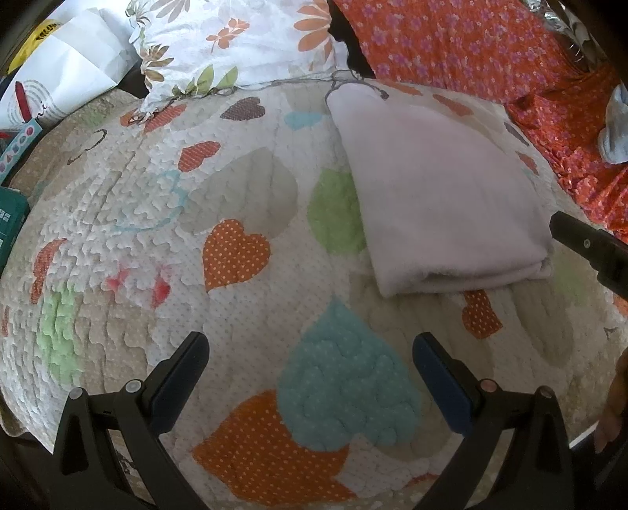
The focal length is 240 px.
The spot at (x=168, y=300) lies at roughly 15.3 centimetres from the camera.
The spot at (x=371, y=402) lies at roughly 12.1 centimetres from the camera.
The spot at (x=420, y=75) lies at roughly 41.1 centimetres from the camera.
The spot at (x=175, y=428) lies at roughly 10.7 centimetres from the camera.
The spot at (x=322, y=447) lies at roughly 10.9 centimetres from the camera.
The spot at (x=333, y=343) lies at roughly 14.1 centimetres from the camera.
